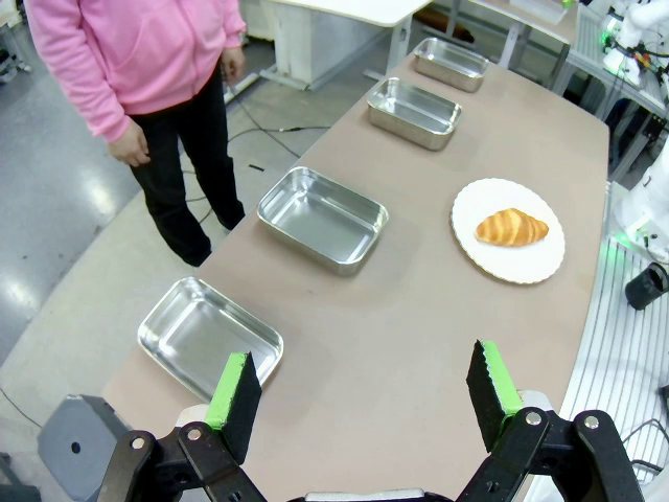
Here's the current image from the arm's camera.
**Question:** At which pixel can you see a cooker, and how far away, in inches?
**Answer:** I don't see any cooker in this image.

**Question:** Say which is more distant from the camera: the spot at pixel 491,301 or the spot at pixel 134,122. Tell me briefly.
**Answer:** It would be the spot at pixel 134,122.

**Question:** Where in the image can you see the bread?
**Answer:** 511,226

